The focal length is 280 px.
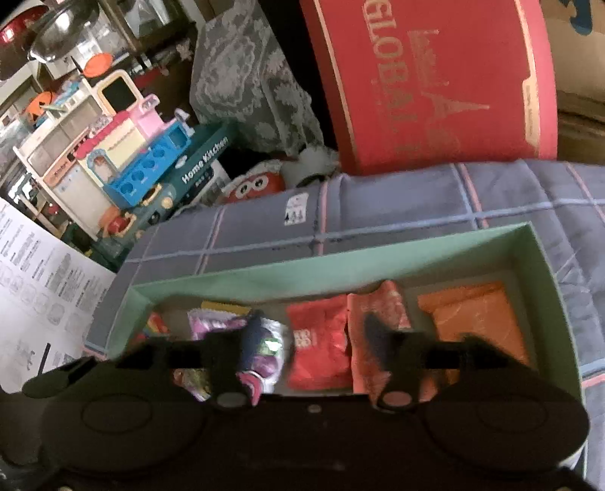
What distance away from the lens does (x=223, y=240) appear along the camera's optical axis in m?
0.345

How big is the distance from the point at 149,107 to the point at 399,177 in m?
0.745

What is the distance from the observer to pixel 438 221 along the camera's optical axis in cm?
25.0

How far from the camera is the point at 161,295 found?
27.0 cm

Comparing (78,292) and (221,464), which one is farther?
(78,292)

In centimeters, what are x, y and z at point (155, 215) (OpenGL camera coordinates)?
(-39.6, 8.4, -62.5)

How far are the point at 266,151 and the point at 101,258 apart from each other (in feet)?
2.030

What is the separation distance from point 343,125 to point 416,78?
0.132 metres

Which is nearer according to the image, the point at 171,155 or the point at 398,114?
the point at 398,114

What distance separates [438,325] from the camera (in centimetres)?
16.9

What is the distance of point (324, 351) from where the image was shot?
0.633 feet

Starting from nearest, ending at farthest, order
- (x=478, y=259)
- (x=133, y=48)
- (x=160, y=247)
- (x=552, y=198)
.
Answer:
(x=478, y=259)
(x=552, y=198)
(x=160, y=247)
(x=133, y=48)

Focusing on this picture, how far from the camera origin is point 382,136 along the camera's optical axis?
365 mm

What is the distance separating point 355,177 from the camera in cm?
32.8

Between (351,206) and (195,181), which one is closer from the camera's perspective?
(351,206)

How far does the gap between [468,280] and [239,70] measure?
812 mm

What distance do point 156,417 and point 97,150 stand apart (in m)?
0.821

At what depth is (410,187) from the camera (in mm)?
285

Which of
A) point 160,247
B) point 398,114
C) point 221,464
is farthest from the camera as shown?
point 160,247

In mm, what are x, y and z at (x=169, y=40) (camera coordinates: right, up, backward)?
(-567, 821, -763)

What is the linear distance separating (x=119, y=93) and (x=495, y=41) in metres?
0.921

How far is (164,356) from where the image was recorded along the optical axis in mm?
70

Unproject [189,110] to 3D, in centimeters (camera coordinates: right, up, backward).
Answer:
(-47.3, 52.6, -90.2)
